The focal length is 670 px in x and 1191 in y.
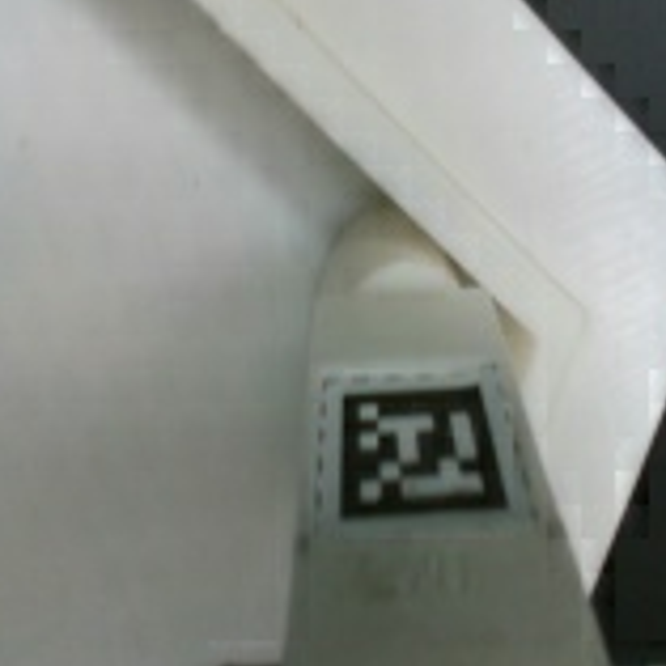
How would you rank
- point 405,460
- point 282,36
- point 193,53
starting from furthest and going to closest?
point 193,53, point 282,36, point 405,460

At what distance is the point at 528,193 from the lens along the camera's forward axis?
0.386ft

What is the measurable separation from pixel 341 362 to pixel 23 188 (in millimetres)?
80

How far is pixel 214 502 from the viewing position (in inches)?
6.14

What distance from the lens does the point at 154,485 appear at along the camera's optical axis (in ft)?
0.507

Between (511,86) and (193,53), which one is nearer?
(511,86)

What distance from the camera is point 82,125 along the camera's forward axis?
0.140m

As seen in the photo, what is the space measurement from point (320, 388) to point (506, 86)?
4.7 cm

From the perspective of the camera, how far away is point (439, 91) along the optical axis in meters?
0.114

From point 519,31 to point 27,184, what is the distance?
0.098 m

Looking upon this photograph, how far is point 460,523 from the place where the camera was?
74 millimetres

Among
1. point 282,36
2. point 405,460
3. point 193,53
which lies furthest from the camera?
point 193,53

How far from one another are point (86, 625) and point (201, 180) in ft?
0.216

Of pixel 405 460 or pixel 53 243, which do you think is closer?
pixel 405 460

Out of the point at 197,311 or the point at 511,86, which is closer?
the point at 511,86

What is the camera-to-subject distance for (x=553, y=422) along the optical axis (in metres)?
0.125

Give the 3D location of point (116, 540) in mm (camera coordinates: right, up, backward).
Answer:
(-49, -27, -157)

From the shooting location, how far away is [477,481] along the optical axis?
0.079 meters

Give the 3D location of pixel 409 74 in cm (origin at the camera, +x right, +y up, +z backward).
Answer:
(1.3, 2.5, -11.4)

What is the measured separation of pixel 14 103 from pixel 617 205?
0.116m

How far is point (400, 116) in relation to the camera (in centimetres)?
11.5

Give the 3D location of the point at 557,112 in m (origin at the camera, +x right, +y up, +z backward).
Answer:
(0.039, 0.022, -0.115)
